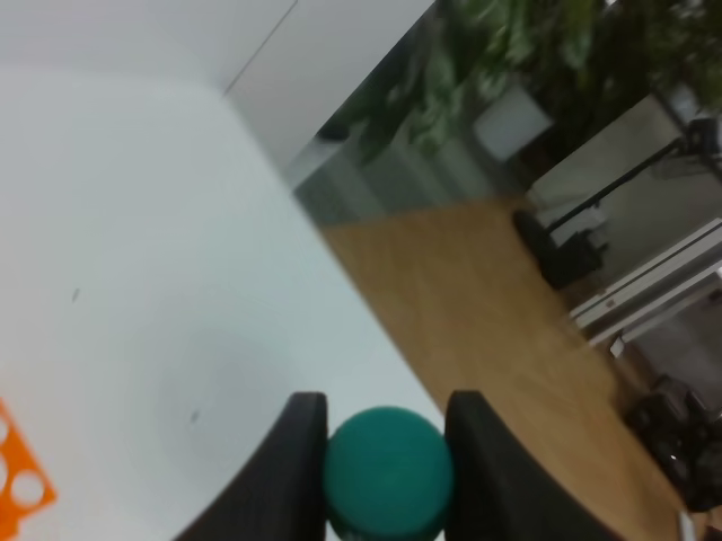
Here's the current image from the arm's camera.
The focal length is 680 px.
Which is closer to the camera if you compare the orange test tube rack at pixel (x=17, y=480) and point (x=490, y=382)?
Options: point (x=490, y=382) | the orange test tube rack at pixel (x=17, y=480)
Answer: the orange test tube rack at pixel (x=17, y=480)
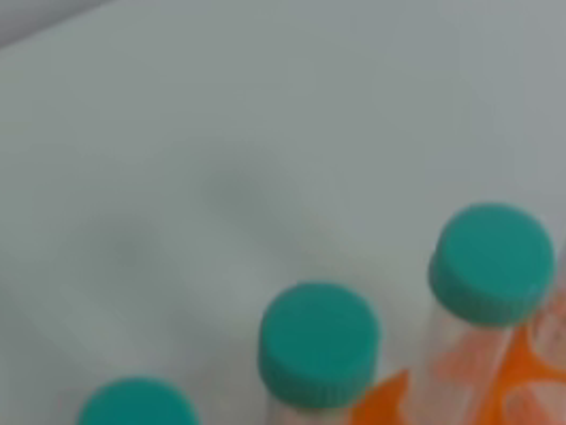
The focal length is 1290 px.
Which is closer to the camera if you compare point (x=502, y=13) and point (x=133, y=389)?
Options: point (x=133, y=389) | point (x=502, y=13)
Answer: point (x=133, y=389)
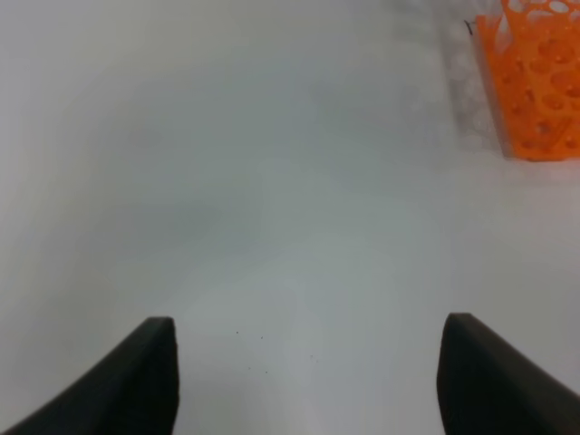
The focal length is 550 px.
Which is closer to the camera if you compare point (x=30, y=413) and point (x=360, y=244)?
Options: point (x=30, y=413) | point (x=360, y=244)
Answer: point (x=30, y=413)
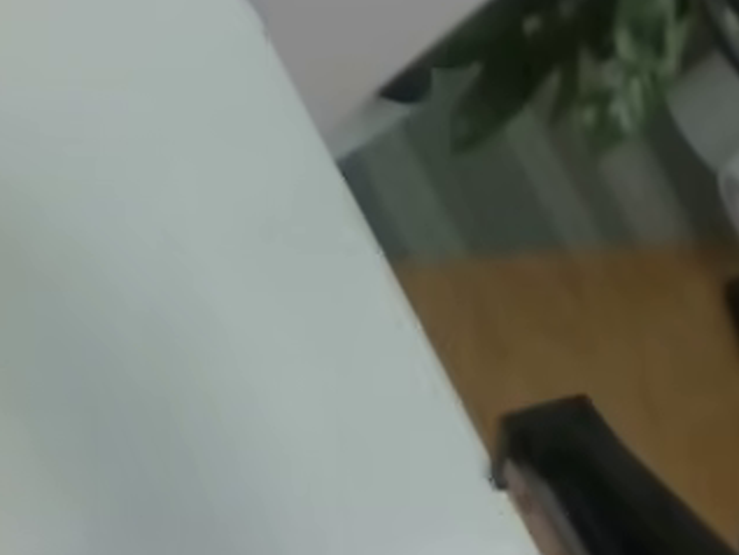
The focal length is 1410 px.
Which is closer to the camera if you compare point (x=562, y=346) and point (x=481, y=124)?
Options: point (x=481, y=124) | point (x=562, y=346)
Answer: point (x=481, y=124)
